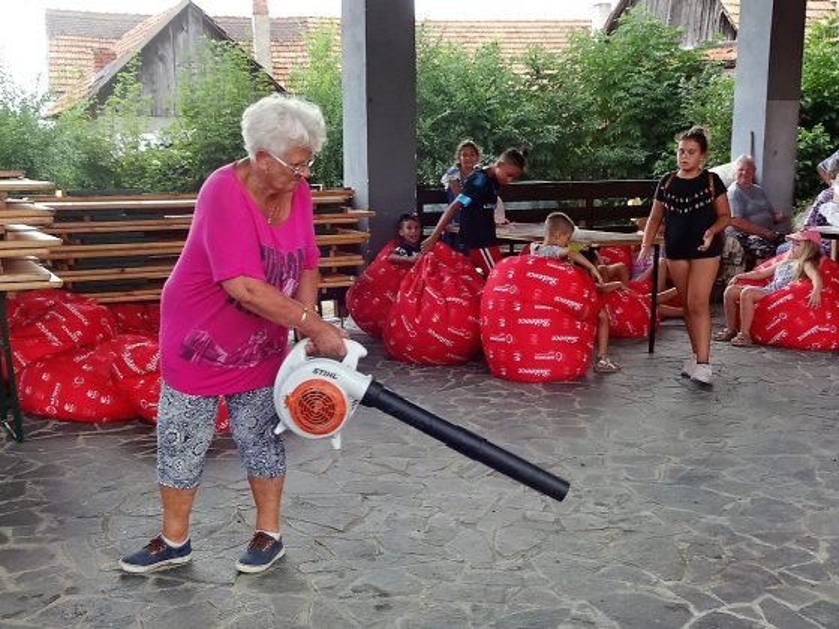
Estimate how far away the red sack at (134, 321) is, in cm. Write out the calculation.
Edges: (108, 308), (159, 308)
True size ≈ 37.4 cm
Size in the image = 159 - 108 = 51 px
Focal length ≈ 950 px
Depth = focal length · true size / size in the image = 950 · 37.4 / 51 = 696.7 cm
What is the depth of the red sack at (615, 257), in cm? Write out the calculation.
Edges: (598, 252), (633, 252)
True size ≈ 31.7 cm
Size in the image = 633 - 598 = 35 px
Depth = focal length · true size / size in the image = 950 · 31.7 / 35 = 860.4 cm
